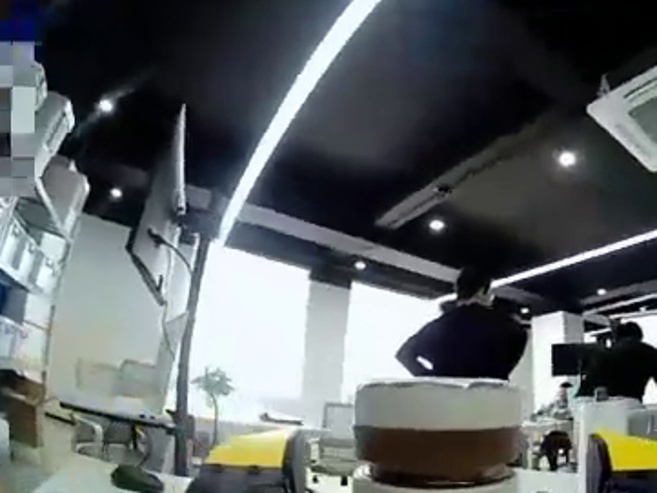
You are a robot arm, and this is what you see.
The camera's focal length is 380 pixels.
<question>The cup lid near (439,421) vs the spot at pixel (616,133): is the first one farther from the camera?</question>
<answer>No.</answer>
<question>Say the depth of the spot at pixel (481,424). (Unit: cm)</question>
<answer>9.8 cm.</answer>
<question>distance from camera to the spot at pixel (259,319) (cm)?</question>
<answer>479.3 cm.</answer>
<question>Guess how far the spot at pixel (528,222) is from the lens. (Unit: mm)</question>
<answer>3665 mm.</answer>
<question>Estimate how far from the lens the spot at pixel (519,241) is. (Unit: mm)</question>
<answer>4024 mm.</answer>
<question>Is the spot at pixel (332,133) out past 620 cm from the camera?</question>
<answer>No.</answer>
